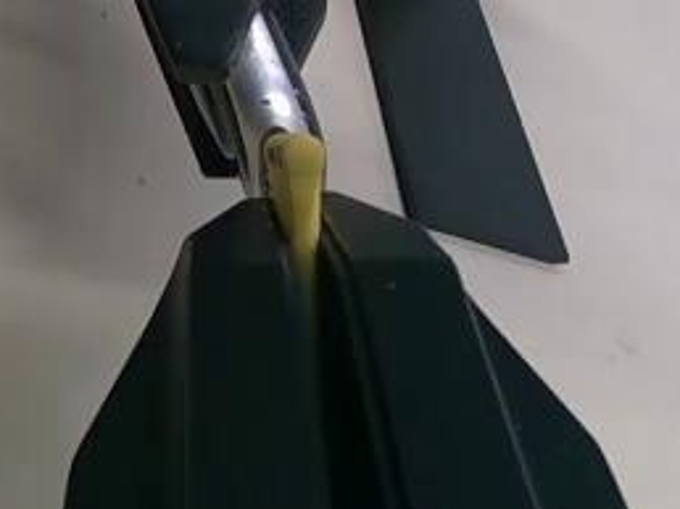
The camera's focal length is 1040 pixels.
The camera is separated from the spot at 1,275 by 0.169 meters.
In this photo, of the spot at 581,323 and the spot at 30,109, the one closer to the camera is the spot at 30,109.
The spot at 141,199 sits 0.197 meters from the camera.
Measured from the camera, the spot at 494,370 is 0.075 meters away.
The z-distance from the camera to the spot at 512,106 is 0.308 meters.
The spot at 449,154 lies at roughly 0.274 meters from the camera.
